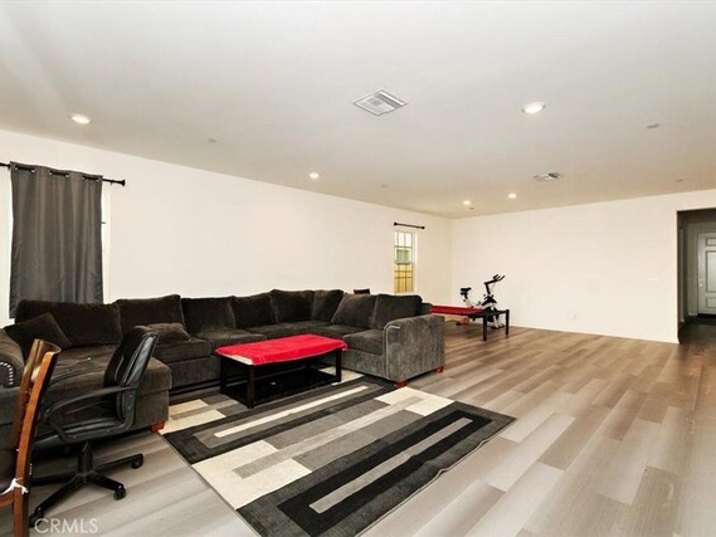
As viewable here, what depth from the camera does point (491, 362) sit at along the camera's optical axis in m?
4.96

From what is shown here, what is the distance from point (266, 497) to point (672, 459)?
8.99 ft

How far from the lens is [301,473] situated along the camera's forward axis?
2.22 metres

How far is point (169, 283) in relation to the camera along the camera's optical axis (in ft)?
15.0

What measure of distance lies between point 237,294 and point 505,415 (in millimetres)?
3949

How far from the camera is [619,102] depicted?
9.59 feet

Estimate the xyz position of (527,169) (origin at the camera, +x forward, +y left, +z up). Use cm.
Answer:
(487, -231, 136)

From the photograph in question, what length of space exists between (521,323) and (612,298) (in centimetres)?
185

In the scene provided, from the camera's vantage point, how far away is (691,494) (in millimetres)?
2116

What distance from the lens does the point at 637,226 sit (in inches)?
268

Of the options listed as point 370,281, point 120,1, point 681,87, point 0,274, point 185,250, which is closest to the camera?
point 120,1

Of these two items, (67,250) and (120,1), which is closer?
(120,1)

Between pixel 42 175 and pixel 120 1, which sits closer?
pixel 120 1

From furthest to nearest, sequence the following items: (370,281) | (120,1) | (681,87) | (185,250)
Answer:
(370,281) > (185,250) > (681,87) > (120,1)

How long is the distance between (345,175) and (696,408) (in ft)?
15.3

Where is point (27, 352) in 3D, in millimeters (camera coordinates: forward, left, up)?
(2843, 2803, -713)

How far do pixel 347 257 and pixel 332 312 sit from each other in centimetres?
174

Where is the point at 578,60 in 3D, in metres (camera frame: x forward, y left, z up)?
(2.33, -1.43, 1.35)

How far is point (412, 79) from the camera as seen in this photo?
254 centimetres

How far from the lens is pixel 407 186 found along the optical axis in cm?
592

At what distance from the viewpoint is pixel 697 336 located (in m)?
7.09

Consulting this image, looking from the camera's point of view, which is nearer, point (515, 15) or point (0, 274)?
point (515, 15)

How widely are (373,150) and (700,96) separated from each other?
110 inches
